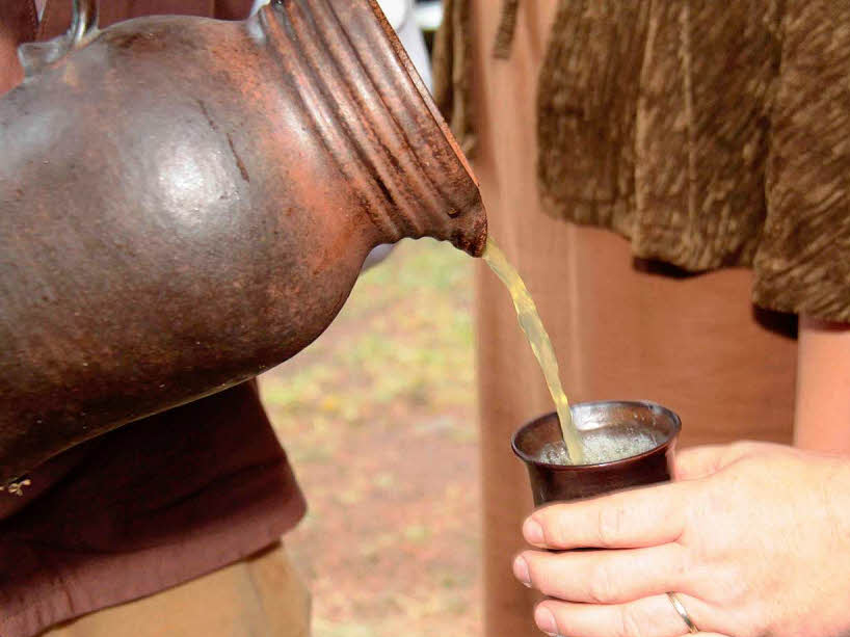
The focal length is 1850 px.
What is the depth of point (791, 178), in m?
0.908
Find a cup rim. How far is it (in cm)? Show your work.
Position in the image: (604, 462)
Edges: (512, 448), (682, 423)
Apparent size = √((682 − 512)² + (448 − 423)²) = 172 px
Physical size ≈ 7.3 cm
Depth = focal length × physical size / apparent size = 1850 × 7.3 / 172 = 78.5 cm
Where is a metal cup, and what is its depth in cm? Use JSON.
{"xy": [605, 471], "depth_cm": 75.3}
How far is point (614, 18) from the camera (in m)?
0.960
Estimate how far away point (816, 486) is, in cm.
74.1
